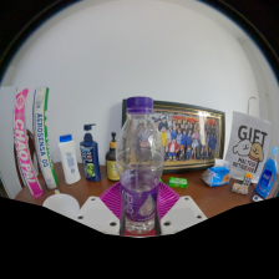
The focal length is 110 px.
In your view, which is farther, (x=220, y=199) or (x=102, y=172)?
(x=102, y=172)

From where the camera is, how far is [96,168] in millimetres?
402

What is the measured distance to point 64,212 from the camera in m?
0.127

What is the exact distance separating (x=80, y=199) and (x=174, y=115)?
1.771 feet

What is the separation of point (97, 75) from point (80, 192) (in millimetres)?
561

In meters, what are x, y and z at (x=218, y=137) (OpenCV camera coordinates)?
(0.471, -0.008, 0.528)

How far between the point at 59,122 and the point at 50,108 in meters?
0.126

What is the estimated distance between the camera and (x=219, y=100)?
1.792ft

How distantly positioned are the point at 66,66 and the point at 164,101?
2.107 ft

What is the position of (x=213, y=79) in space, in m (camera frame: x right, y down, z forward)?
(0.494, -0.402, 0.515)

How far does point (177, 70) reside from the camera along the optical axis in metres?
0.498

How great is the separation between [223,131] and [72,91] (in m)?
0.912

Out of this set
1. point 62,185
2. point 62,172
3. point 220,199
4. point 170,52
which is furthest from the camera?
point 170,52

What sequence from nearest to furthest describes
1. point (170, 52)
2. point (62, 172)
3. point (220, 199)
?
point (220, 199)
point (62, 172)
point (170, 52)

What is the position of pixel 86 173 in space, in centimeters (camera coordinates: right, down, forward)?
(-22.2, 14.4, 39.6)

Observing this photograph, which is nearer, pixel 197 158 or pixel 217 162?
pixel 217 162

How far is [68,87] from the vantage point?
47.2 centimetres

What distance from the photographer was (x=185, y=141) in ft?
1.682

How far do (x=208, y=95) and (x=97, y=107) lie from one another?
65.2 centimetres

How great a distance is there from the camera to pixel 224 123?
505 mm

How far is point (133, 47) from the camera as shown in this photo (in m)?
0.452

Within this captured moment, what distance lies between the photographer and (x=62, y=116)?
0.502 metres
